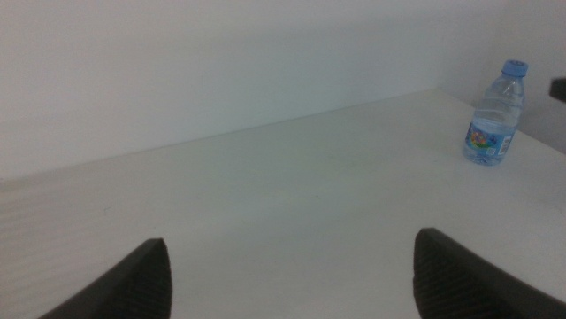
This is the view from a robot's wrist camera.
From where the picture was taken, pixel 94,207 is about 21.7 inches away.
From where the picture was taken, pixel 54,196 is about 22.3 inches away.
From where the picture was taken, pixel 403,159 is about 26.9 inches away.
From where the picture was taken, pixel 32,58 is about 19.7 inches away.
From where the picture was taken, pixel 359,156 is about 27.1 inches away.
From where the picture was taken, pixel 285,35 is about 25.7 inches away.
